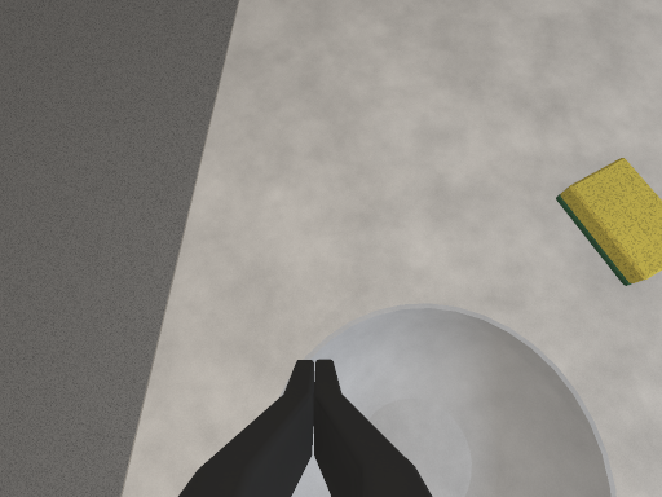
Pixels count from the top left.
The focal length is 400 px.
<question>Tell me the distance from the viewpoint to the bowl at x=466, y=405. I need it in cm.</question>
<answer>28.4 centimetres</answer>
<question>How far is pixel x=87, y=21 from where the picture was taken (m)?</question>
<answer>1.534 metres</answer>
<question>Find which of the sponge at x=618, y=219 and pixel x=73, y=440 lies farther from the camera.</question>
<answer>Pixel x=73, y=440</answer>
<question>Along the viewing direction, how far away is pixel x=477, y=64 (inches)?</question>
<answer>15.3 inches</answer>
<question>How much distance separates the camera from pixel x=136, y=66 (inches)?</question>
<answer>57.7 inches</answer>
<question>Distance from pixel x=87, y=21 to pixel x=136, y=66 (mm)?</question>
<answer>311 millimetres</answer>
